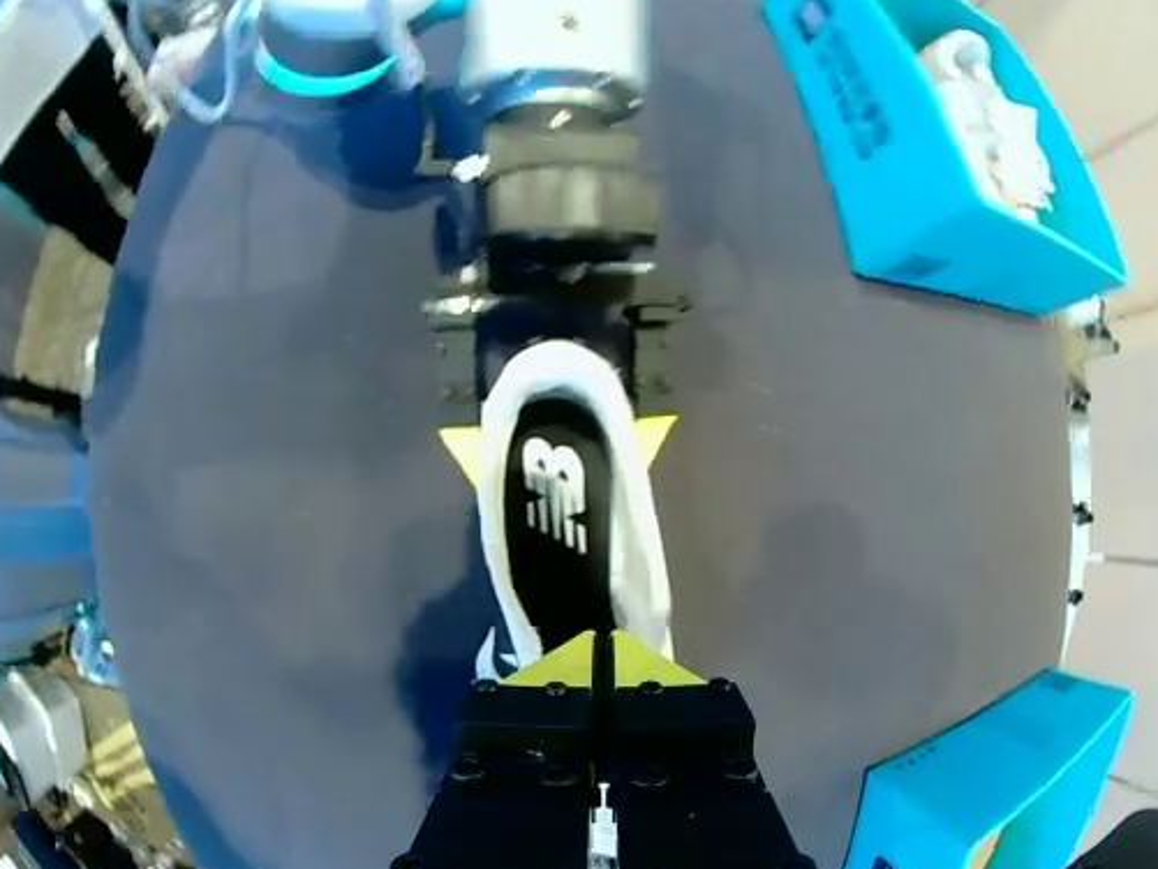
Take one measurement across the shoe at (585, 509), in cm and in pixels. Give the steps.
Physical size: about 7.5 cm
Opposite edges: (479, 509), (655, 509)
Size in pixels = 655 - 479 = 176 px
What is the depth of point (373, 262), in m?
0.280
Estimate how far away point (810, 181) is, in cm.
33.2
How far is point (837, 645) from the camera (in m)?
0.309
